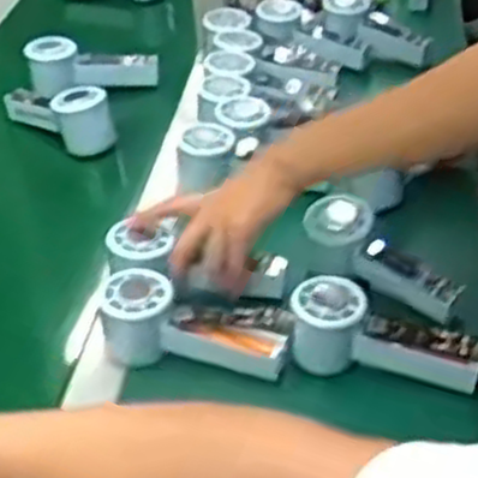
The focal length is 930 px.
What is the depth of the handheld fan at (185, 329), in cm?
72.9
